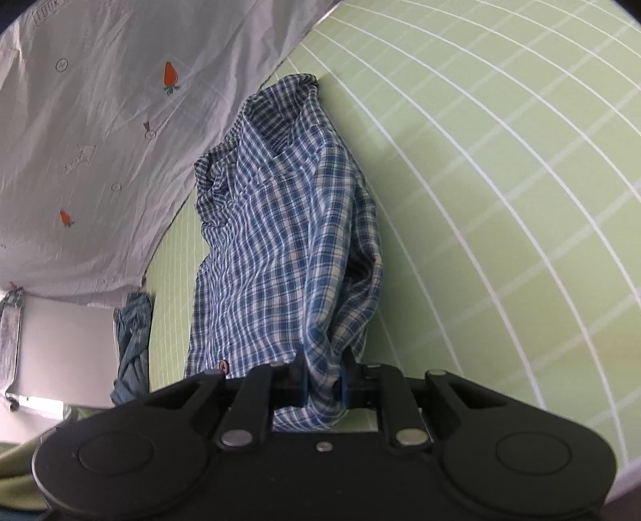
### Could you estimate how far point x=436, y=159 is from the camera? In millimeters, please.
Approx. 205 millimeters.

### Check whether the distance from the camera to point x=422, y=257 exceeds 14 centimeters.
Yes.

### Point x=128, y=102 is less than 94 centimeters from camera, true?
Yes.

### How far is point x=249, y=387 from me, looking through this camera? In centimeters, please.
Approx. 8.0 centimeters.

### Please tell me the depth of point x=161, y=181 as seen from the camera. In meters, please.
Approx. 0.632 meters.

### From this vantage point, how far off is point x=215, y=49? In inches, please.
Approx. 16.2 inches.

